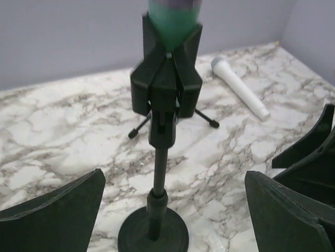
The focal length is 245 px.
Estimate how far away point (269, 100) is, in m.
0.655
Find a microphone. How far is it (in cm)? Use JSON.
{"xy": [173, 9], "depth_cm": 14.4}
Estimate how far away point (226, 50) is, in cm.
80.1
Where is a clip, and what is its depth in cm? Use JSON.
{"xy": [167, 76], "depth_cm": 13.8}
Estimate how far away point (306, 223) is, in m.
0.079
